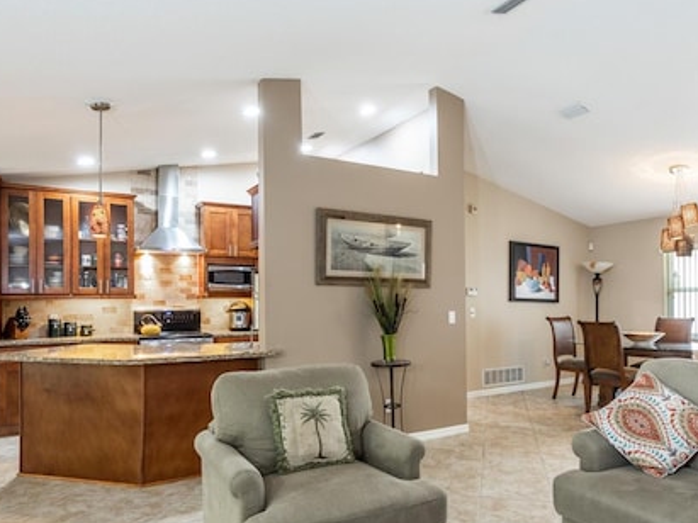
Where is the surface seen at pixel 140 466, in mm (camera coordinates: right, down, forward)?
(-1434, 1418, 3596)

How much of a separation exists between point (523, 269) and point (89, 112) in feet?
18.1

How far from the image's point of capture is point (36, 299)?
18.9 feet

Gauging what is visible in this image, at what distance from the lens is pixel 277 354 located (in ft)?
13.5

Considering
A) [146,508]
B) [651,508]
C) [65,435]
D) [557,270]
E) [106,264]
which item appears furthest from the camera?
[557,270]

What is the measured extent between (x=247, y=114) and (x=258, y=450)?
10.8 ft

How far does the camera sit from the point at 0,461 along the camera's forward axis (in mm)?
4284

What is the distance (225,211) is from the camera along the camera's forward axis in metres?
6.48

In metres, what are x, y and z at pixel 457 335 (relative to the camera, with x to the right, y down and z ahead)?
(1.06, 0.72, 4.95)

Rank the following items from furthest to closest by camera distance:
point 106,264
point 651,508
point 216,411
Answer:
point 106,264, point 216,411, point 651,508

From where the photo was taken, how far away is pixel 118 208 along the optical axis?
6.05 meters

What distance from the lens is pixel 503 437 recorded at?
4.63m

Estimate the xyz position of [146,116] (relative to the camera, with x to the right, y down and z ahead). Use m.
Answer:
(-1.67, -1.19, 4.54)

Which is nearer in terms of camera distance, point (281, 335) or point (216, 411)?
point (216, 411)

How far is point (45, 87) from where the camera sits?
3702 millimetres

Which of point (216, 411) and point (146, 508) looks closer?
point (216, 411)

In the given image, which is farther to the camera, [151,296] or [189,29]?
[151,296]

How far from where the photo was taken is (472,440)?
15.0ft

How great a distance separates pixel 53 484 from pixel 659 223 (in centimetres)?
748

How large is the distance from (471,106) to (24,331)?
201 inches

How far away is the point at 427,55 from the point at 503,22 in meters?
0.66

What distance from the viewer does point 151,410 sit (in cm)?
367

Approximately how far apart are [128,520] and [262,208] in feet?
7.69
